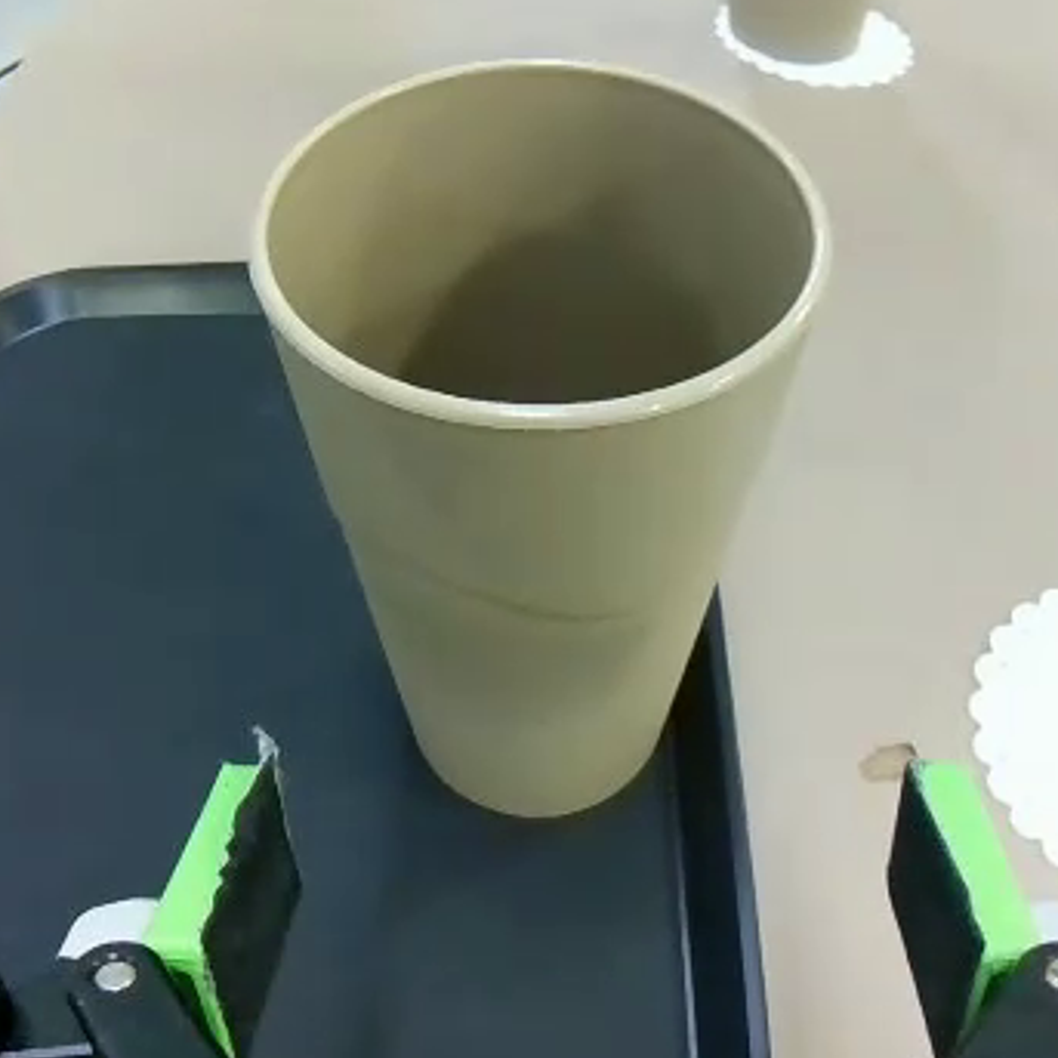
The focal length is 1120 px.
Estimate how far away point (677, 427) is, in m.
0.142
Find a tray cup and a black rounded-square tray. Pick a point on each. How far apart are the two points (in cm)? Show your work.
Tray cup: pixel (538, 276), depth: about 21.9 cm
Black rounded-square tray: pixel (90, 578), depth: about 30.4 cm
Gap in the image plane: about 15.1 cm
Depth gap = 30.4 - 21.9 = 8.5 cm
Straight-line distance = sqrt(gap in the image plane^2 + depth gap^2) = sqrt(15.1^2 + 8.5^2) = 17.3 cm
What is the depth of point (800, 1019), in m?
0.236
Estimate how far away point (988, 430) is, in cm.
35.5
